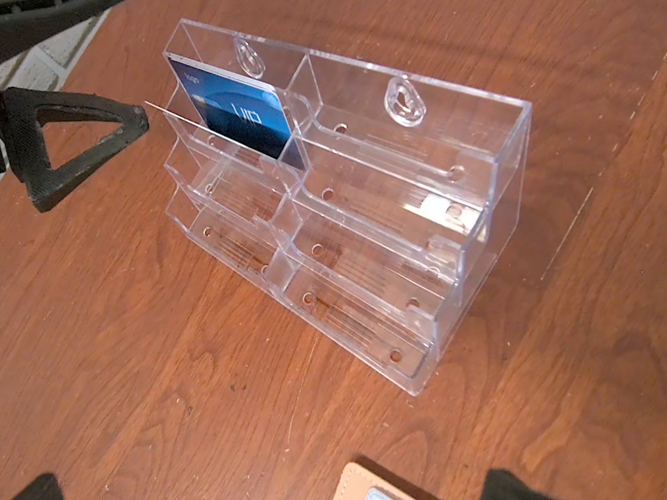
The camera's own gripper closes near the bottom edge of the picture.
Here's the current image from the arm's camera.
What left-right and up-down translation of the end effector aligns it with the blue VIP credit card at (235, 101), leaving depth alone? 2.4 cm left and 5.6 cm up.
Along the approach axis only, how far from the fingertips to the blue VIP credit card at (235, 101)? Approximately 17.7 cm.
